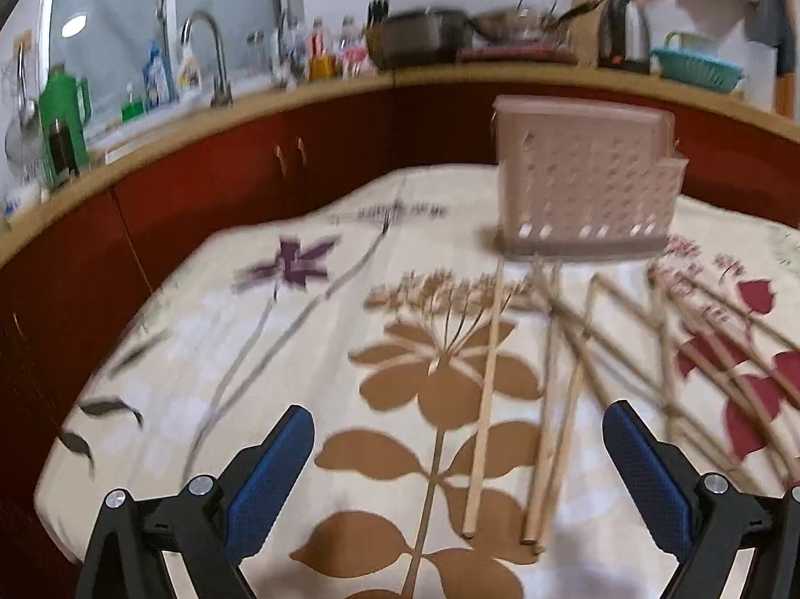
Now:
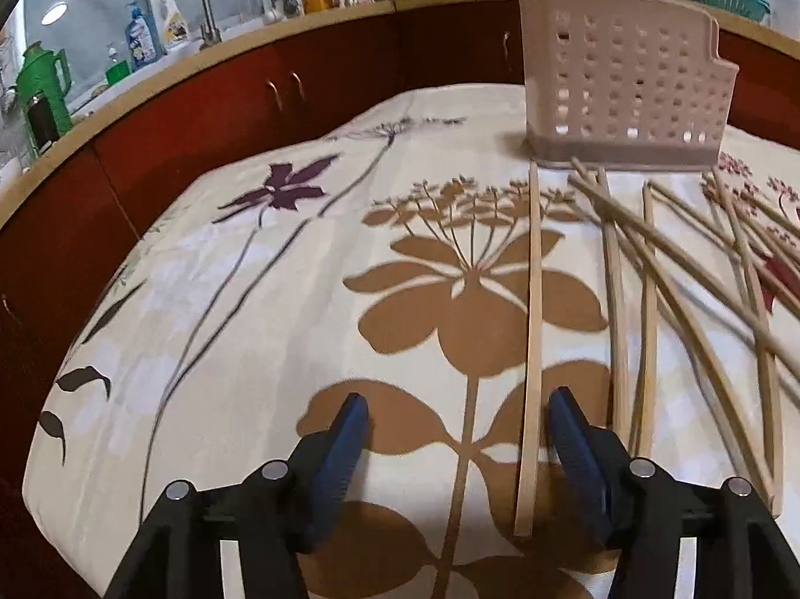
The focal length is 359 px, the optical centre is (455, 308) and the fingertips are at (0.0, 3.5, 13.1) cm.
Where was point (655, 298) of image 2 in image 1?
[580, 376]
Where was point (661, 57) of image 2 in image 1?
[614, 163]
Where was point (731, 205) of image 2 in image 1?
[665, 292]
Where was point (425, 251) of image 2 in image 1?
[410, 335]
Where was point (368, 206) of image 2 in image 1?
[366, 293]
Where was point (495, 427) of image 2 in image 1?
[454, 463]
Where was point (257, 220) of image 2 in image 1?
[273, 293]
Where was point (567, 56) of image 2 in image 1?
[532, 168]
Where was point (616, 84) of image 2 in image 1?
[573, 190]
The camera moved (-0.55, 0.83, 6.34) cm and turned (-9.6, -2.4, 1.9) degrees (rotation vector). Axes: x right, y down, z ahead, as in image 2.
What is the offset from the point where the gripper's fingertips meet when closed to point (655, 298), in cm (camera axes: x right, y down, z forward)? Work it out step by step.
Same point in image 1: (580, 376)
Lens distortion: too large to triangulate
Depth ≈ 15.4 cm
Right of the camera ≈ 9.6 cm
Down from the camera ≈ -0.5 cm
From the fingertips = (right, down, depth) − fingertips = (9.6, -0.5, 15.4) − (0.0, 3.5, 13.1) = (9.6, -4.0, 2.3) cm
Between the fingers? no
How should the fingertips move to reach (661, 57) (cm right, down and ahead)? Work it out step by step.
Same point in image 1: (614, 163)
Lens distortion: too large to triangulate
Depth ≈ 17.4 cm
Right of the camera ≈ 14.5 cm
Down from the camera ≈ -17.7 cm
From the fingertips = (right, down, depth) − fingertips = (14.5, -17.7, 17.4) − (0.0, 3.5, 13.1) = (14.5, -21.2, 4.3) cm
Between the fingers? no
